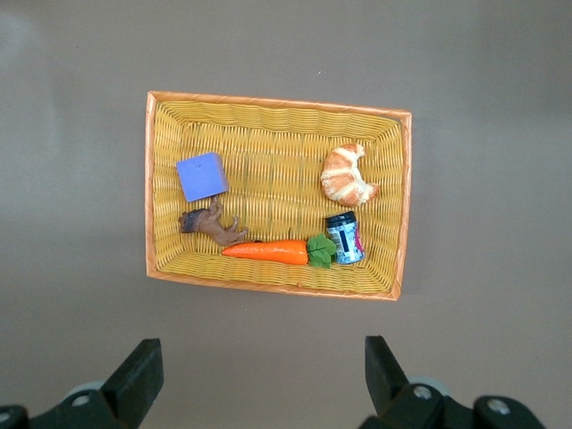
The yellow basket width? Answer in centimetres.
39 centimeters
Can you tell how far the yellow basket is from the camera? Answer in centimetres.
57 centimeters
